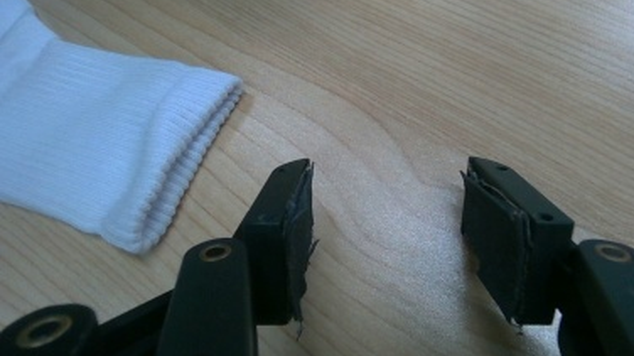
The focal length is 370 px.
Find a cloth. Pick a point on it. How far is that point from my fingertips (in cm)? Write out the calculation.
Where the fingertips would meet: at (385, 195), depth ≈ 11.2 cm
Cloth: at (112, 117), depth ≈ 14.2 cm
Ahead = object depth - fingertip depth = 14.2 - 11.2 = 3.0 cm
Right of the fingertips ≈ -10.4 cm
Down from the fingertips ≈ -2.8 cm
Total distance = √(ahead² + right² + down²) = √(3.0² + (-10.4)² + (-2.8)²) = 11.2 cm
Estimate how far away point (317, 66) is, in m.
0.144
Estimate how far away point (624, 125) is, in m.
0.117
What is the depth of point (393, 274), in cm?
10.8
